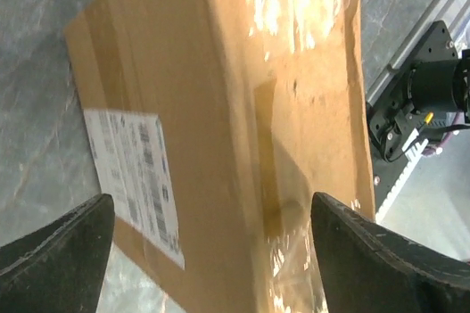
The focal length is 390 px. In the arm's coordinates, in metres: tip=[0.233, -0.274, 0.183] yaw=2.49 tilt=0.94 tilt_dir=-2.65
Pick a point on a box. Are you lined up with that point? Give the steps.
Box: at (213, 45)
Where the gripper would land, going straight down: (210, 199)
Gap right in the image ≈ -0.009 m
Gap up in the image ≈ 0.055 m
Image right, in the arm's axes = (cos(yaw), sin(yaw)) = (cos(2.49), sin(2.49)) = (-0.795, 0.606)
Image up, in the arm's axes = (-sin(yaw), cos(yaw)) = (-0.606, -0.795)
Move = gap right × image right + gap up × image up = -0.009 × (-0.795, 0.606) + 0.055 × (-0.606, -0.795) = (-0.026, -0.049) m
Target = tip + move = (0.233, -0.274) + (-0.026, -0.049) = (0.207, -0.323) m
Distance to move = √((-0.026)² + (-0.049)²) = 0.055 m
Lined up (within 0.02 m)? 0.055 ≥ 0.02, so no
